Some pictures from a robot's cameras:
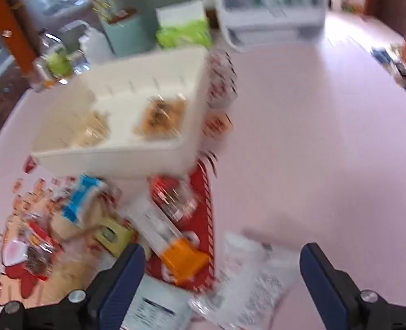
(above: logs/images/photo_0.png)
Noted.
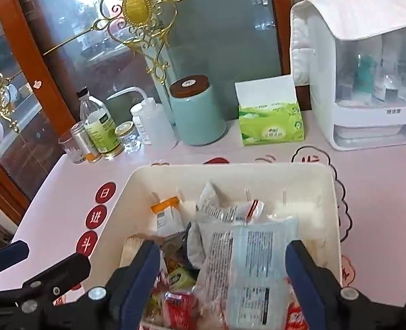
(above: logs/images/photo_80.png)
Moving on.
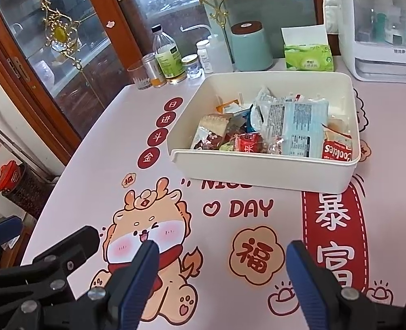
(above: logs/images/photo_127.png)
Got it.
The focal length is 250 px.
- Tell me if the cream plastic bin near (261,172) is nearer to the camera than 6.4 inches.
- no
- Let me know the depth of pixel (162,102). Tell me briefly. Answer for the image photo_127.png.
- The depth of pixel (162,102) is 28 inches.
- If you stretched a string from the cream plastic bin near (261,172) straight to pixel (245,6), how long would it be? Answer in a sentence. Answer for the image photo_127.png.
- The Euclidean distance from the cream plastic bin near (261,172) to pixel (245,6) measures 22 inches.
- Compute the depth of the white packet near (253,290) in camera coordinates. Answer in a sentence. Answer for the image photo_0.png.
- The camera is separated from the white packet near (253,290) by 8 inches.
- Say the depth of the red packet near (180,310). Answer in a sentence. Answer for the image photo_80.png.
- The photo places the red packet near (180,310) at a depth of 9 inches.
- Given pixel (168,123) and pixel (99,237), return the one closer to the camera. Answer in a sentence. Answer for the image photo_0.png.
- Of pixel (168,123) and pixel (99,237), nearest the camera position is pixel (99,237).
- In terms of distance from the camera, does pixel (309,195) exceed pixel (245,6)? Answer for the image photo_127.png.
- no
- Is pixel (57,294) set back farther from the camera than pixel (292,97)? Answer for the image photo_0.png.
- no
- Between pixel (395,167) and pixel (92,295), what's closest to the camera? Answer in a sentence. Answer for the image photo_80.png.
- Comparing how far pixel (395,167) and pixel (92,295) are from the camera, the nearer is pixel (92,295).
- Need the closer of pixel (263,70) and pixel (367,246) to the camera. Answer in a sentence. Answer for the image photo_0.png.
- Of pixel (263,70) and pixel (367,246), nearest the camera position is pixel (367,246).
